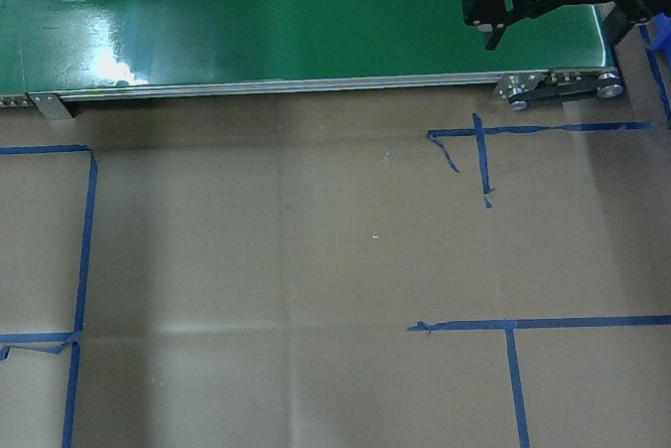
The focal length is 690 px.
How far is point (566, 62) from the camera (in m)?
0.829
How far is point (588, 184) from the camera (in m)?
0.839
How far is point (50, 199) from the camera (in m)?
0.871
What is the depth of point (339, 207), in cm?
84.2
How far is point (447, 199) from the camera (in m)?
0.841
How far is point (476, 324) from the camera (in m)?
0.777
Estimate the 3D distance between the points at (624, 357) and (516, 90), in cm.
32.7
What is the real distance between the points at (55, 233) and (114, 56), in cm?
23.2
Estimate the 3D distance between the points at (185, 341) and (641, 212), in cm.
56.1
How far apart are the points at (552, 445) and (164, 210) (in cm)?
50.3
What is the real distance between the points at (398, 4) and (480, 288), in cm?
36.1
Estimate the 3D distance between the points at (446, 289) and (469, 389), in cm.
11.1
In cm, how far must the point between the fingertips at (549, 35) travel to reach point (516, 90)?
33.8
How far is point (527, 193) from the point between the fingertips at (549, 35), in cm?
34.4
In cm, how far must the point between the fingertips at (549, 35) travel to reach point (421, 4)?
35.1
